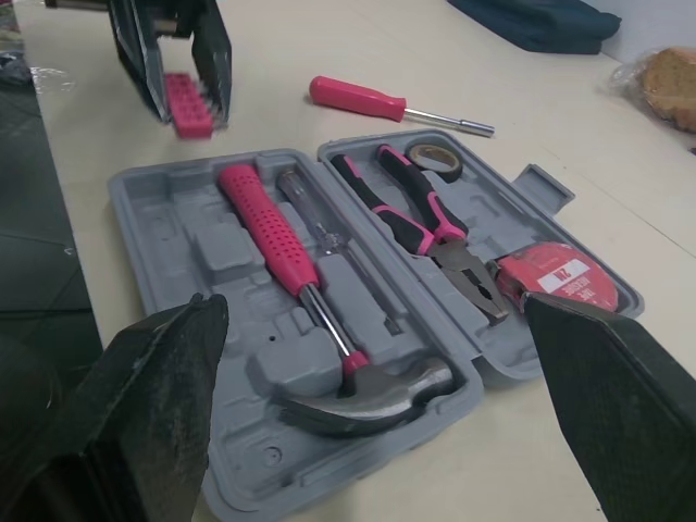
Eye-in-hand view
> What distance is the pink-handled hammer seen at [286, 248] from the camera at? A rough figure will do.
Depth: 22 cm.
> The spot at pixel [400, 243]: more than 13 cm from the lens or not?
yep
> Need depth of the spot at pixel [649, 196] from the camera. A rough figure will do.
Maybe 37 cm.
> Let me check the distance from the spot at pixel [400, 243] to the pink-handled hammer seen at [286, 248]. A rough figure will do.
About 7 cm, straight-line.
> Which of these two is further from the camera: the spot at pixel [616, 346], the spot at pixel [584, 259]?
The spot at pixel [584, 259] is more distant.
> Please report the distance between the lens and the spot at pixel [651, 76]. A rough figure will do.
It's 51 cm away.
